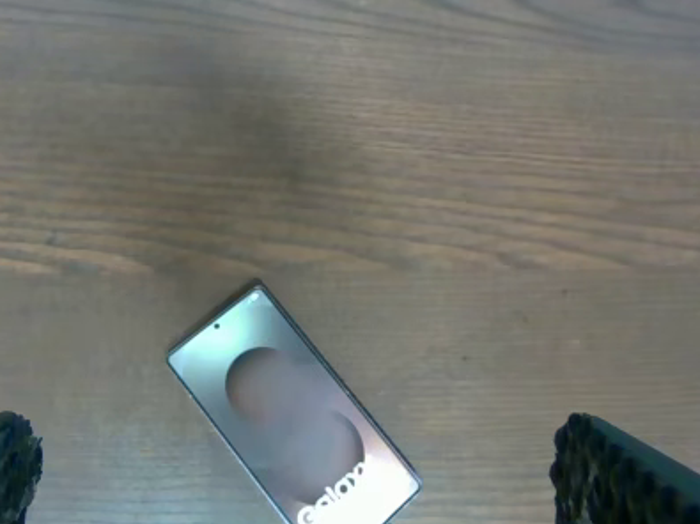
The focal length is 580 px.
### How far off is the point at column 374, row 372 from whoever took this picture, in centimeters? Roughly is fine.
38

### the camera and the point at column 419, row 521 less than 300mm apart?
no

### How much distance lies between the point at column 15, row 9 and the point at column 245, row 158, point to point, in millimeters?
207

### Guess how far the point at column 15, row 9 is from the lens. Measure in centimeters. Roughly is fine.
40

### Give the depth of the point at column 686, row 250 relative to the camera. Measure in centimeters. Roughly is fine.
46

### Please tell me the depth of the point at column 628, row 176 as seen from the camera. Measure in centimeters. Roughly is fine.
47

